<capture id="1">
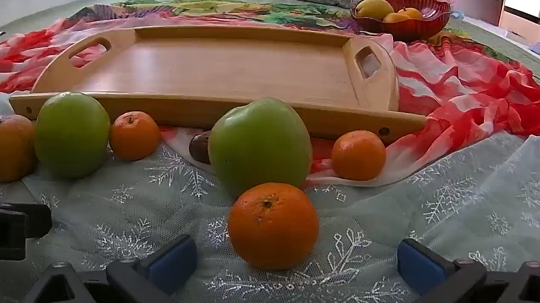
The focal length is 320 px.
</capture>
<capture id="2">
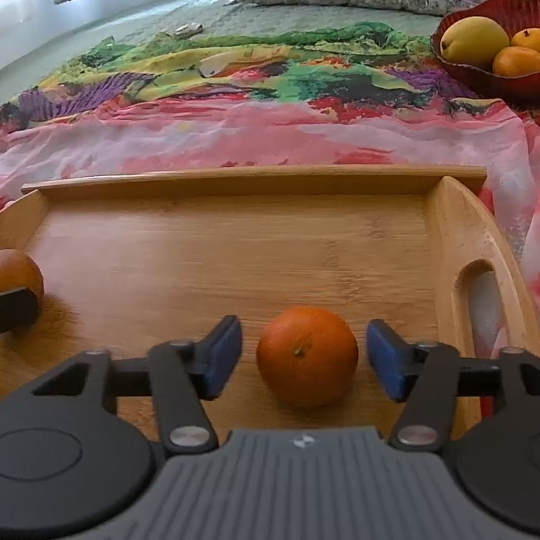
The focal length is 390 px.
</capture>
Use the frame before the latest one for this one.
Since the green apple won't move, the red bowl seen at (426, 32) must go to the left in the image to meet it.
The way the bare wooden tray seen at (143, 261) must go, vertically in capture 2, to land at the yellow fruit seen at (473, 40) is up.
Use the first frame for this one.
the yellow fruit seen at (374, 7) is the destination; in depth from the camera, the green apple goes farther
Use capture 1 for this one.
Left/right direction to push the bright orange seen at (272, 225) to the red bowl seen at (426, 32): right.
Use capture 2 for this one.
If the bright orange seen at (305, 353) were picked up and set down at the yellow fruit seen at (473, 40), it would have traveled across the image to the right.
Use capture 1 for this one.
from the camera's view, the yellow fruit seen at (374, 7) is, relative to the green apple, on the right.
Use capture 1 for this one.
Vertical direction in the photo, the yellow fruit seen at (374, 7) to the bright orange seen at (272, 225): down.
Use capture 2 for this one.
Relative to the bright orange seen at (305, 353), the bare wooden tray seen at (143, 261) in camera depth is farther.
